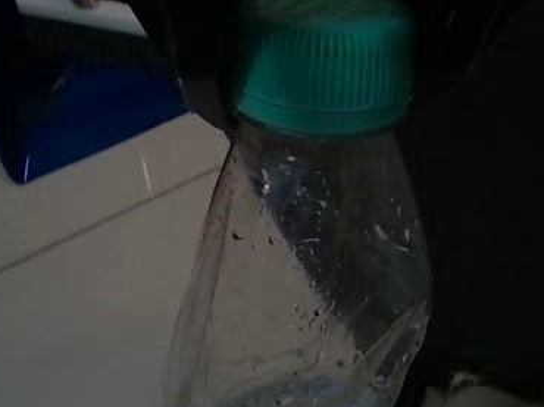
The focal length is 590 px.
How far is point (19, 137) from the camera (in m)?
0.771
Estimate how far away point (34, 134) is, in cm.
77.4
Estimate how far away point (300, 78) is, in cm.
7.8
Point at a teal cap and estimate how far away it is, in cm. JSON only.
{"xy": [325, 56], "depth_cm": 7.6}
